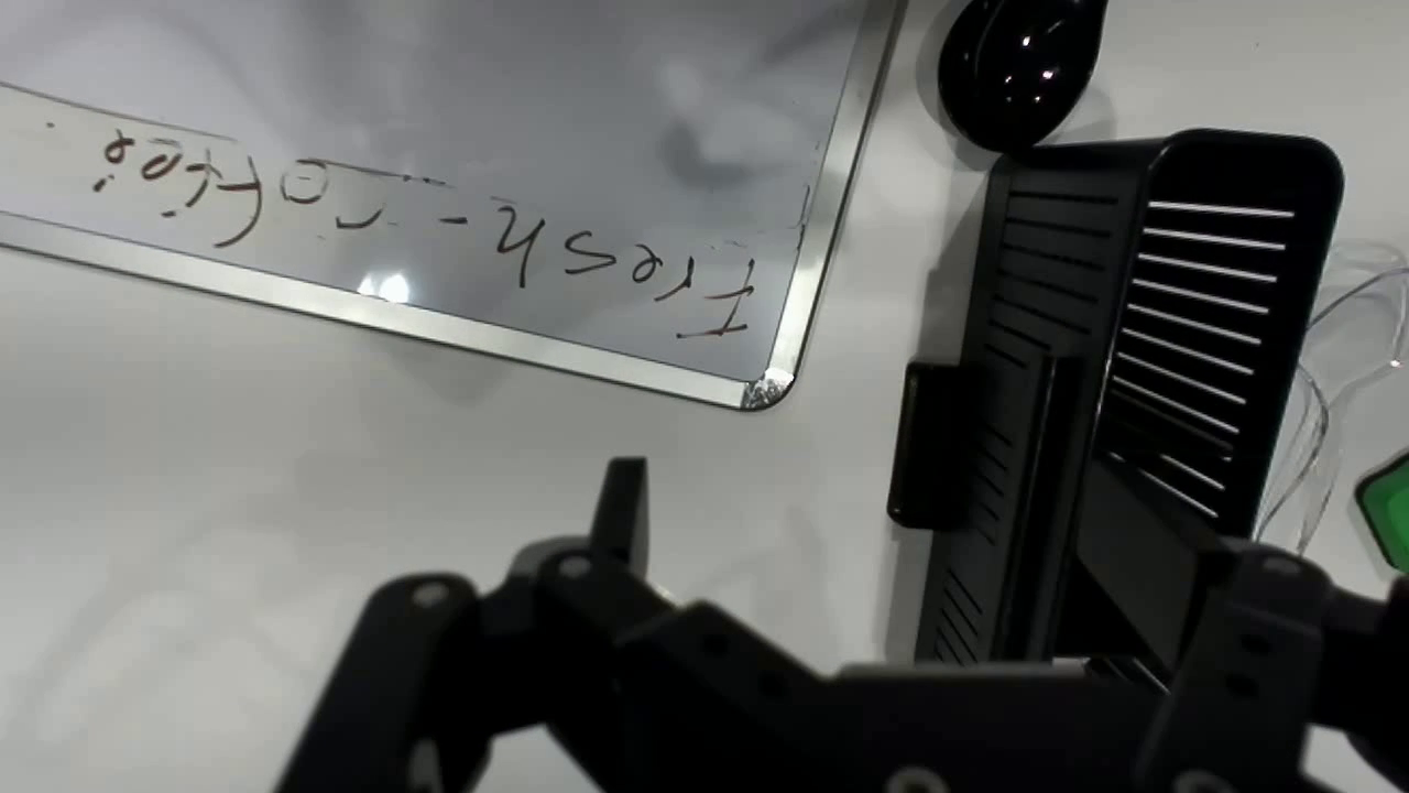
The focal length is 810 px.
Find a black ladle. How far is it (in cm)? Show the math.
Pixel: (1019, 51)
Opposite edges: (939, 75), (1090, 75)
Span in the image = 1090 − 939 = 151 px
True span ≈ 5.9 cm
Distance = focal length × true span / span in the image = 810 × 5.9 / 151 = 31.6 cm
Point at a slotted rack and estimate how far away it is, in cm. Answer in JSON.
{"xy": [1093, 427], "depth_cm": 24.8}
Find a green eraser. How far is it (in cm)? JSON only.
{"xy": [1372, 499], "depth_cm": 37.0}
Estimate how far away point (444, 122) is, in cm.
31.1
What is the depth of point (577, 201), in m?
0.321
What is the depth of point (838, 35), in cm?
31.1
